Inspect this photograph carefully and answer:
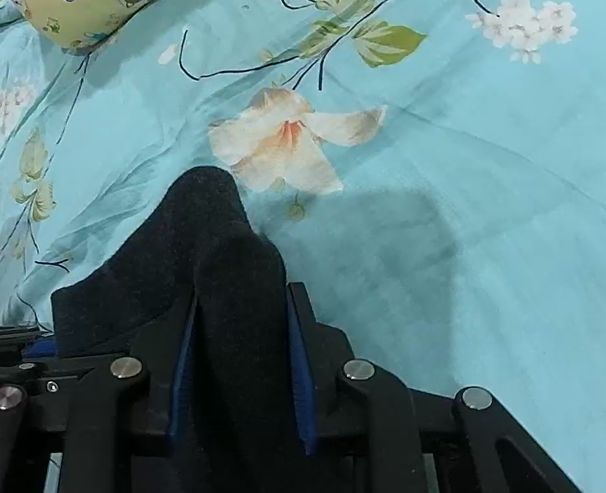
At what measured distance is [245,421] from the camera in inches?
3.94

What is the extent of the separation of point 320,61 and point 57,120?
20.8cm

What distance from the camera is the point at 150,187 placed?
19.2 centimetres

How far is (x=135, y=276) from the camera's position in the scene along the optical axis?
14.1 centimetres

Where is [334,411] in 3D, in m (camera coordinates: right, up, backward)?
(0.007, -0.033, -0.075)

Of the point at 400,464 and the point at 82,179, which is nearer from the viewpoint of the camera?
the point at 400,464

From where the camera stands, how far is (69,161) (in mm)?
227

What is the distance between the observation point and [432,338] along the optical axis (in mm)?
130

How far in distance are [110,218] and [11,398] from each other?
15.4 centimetres

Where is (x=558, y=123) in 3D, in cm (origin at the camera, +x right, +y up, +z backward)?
(9.5, 3.9, -11.9)

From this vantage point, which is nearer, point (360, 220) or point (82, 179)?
point (360, 220)

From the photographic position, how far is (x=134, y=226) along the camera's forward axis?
194mm

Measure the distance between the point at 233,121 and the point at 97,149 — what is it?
10.1 cm

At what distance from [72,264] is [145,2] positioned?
0.187 meters

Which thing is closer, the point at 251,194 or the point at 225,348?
the point at 225,348

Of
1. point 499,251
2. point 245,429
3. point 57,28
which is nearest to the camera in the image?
point 245,429

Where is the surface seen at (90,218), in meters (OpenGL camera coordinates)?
(-0.119, 0.013, -0.202)

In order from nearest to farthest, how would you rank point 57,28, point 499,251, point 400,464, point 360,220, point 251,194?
1. point 400,464
2. point 499,251
3. point 360,220
4. point 251,194
5. point 57,28

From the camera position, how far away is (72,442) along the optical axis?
2.18 inches

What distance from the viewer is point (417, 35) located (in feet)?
0.472

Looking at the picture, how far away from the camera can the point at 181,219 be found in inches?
5.12

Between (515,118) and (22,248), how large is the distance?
300 millimetres

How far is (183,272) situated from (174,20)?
179 mm
